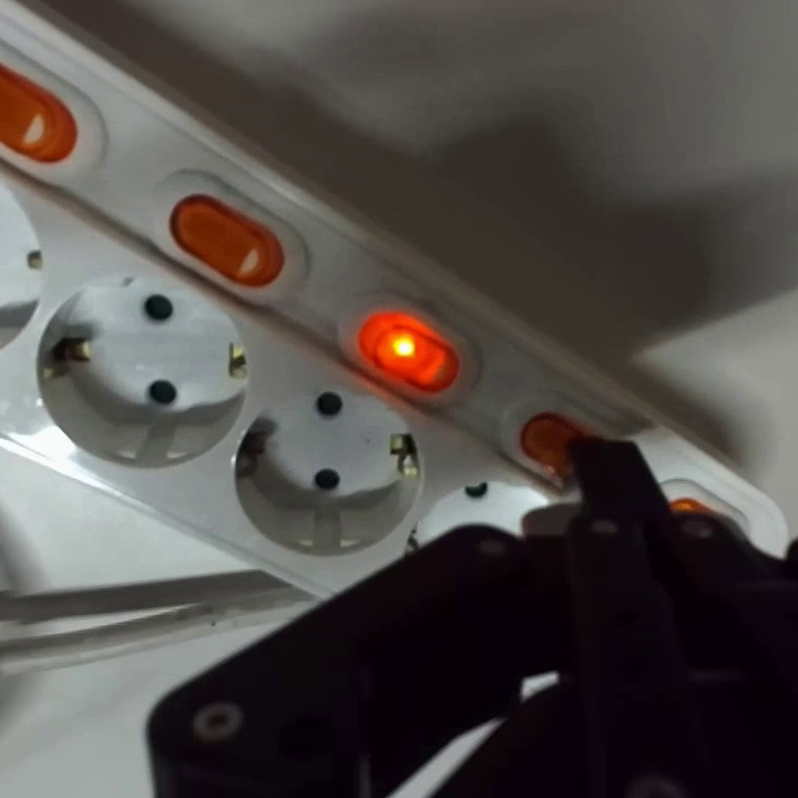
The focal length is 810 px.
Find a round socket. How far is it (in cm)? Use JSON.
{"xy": [142, 369], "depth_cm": 17.9}
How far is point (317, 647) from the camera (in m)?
0.10
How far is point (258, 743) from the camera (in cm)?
8.3
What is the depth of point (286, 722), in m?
0.09
